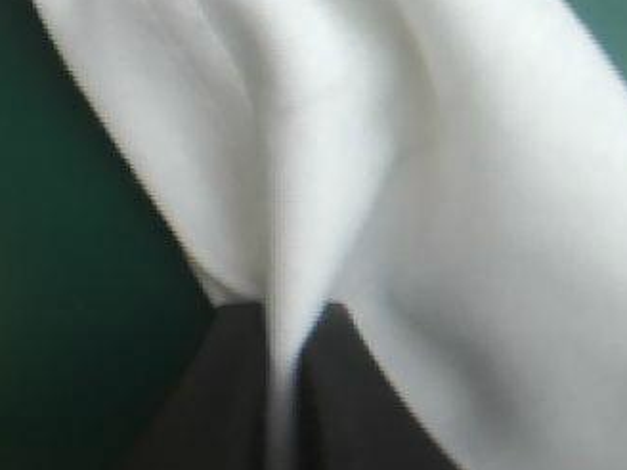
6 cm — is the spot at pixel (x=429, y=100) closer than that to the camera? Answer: no
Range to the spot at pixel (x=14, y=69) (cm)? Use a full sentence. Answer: Judging by eye, the spot at pixel (x=14, y=69) is 12.1 cm from the camera.
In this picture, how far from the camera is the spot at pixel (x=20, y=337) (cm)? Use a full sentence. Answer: The picture puts the spot at pixel (x=20, y=337) at a depth of 12.4 cm.
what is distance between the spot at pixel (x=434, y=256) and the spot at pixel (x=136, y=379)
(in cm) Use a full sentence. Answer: Measured in 3D, the distance from the spot at pixel (x=434, y=256) to the spot at pixel (x=136, y=379) is 4.2 cm.
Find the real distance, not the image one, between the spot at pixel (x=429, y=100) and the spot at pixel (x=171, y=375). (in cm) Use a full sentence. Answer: distance from the spot at pixel (x=429, y=100) to the spot at pixel (x=171, y=375) is roughly 4.9 cm
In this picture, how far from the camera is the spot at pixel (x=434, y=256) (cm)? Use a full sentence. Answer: The distance between the lens and the spot at pixel (x=434, y=256) is 11.8 cm.
